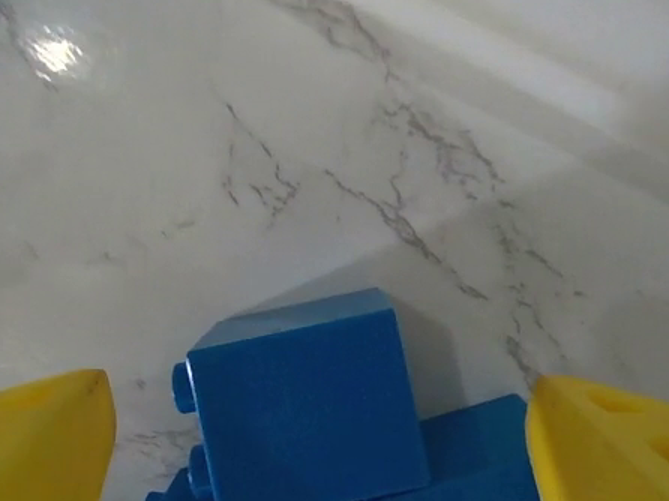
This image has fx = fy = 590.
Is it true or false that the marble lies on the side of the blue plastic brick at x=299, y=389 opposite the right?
true
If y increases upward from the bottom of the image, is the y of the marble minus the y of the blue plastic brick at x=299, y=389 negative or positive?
positive
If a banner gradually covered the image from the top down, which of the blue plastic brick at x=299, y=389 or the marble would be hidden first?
the marble
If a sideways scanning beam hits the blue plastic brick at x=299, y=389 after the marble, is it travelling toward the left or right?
right
